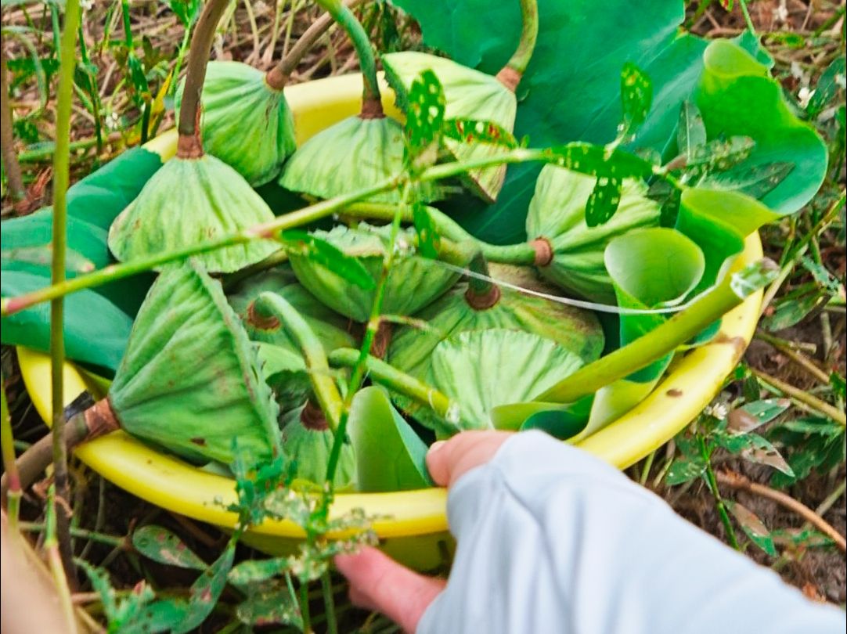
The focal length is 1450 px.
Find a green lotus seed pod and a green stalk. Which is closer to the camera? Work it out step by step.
Green lotus seed pod: at (498, 317), depth ~ 81.6 cm
Green stalk: at (365, 348), depth ~ 63.4 cm
Depths: 63.4 < 81.6
Closer: green stalk
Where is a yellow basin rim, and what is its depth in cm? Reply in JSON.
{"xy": [389, 506], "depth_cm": 68.9}
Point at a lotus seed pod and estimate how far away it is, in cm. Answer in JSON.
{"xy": [194, 375], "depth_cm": 69.1}
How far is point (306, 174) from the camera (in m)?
0.842
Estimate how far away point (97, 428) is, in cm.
70.3
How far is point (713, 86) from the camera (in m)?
0.752
